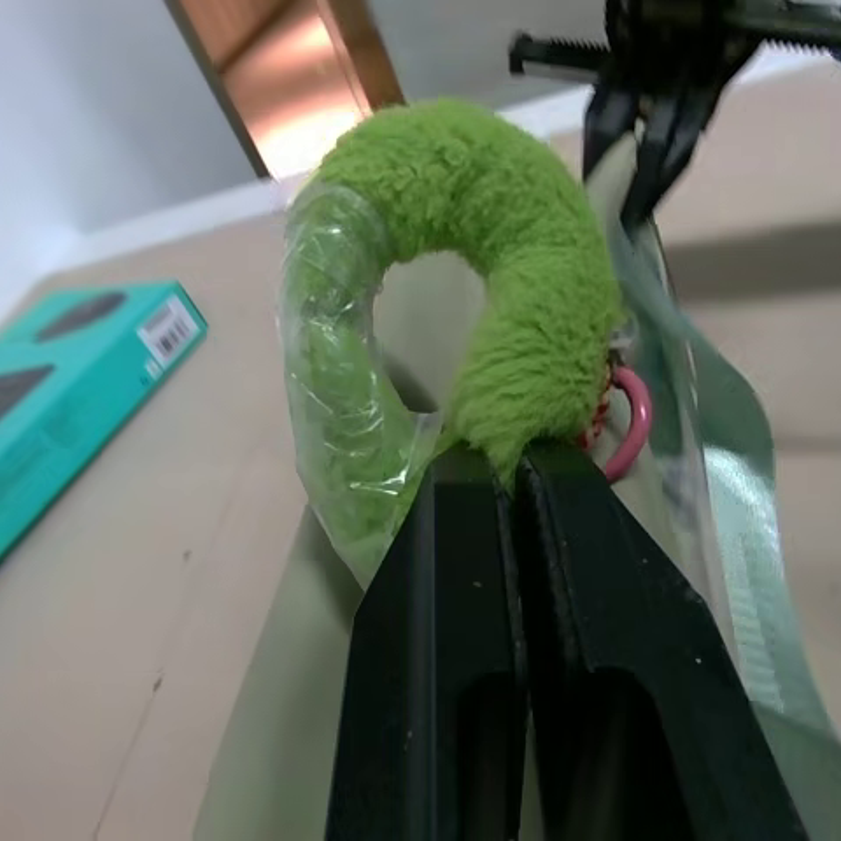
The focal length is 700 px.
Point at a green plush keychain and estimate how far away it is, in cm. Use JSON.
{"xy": [435, 176], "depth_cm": 10.5}
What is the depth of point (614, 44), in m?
0.24
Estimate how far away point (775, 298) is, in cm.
34.3
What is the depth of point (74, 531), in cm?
40.0
